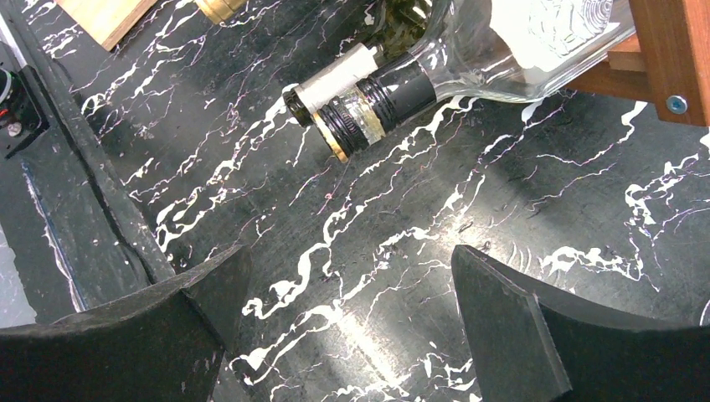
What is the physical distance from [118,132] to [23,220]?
0.502 ft

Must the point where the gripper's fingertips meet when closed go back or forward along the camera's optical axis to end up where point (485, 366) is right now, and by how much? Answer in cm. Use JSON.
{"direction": "back", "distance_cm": 3.7}

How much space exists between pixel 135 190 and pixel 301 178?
19.7 centimetres

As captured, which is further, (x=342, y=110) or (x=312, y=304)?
(x=312, y=304)

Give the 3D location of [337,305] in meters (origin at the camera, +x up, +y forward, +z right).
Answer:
(-0.084, 0.303, -0.015)

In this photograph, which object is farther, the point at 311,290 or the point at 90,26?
the point at 90,26

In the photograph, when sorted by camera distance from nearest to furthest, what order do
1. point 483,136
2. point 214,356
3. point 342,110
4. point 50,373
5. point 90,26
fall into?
point 50,373, point 214,356, point 342,110, point 483,136, point 90,26

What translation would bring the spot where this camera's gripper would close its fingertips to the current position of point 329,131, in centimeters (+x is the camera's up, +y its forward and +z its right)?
(5.3, 1.7, -1.0)

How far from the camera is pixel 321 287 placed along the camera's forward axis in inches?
12.25

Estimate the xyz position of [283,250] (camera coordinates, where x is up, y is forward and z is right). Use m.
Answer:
(-0.042, 0.329, -0.065)

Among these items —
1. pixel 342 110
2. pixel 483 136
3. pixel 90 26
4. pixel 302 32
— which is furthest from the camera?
pixel 90 26

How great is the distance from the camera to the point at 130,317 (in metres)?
0.073

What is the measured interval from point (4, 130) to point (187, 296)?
57.0cm

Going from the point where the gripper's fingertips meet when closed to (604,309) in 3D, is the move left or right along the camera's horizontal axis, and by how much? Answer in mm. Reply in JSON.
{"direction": "right", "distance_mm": 58}

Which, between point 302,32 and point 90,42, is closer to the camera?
point 302,32

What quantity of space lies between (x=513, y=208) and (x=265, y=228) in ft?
0.710

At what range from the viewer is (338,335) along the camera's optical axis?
0.297 m

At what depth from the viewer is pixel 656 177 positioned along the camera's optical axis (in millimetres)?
267

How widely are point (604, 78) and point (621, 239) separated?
5.83 inches

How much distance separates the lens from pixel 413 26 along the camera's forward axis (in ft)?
0.803

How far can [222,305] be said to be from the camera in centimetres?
11.5

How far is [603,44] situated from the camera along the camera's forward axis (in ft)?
0.495

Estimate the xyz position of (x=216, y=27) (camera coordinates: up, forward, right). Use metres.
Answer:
(0.209, 0.424, -0.164)

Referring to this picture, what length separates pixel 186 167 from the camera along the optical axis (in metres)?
0.382

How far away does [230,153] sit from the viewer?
372 mm

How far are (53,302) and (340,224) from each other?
1.061 ft

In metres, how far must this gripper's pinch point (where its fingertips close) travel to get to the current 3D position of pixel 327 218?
0.178
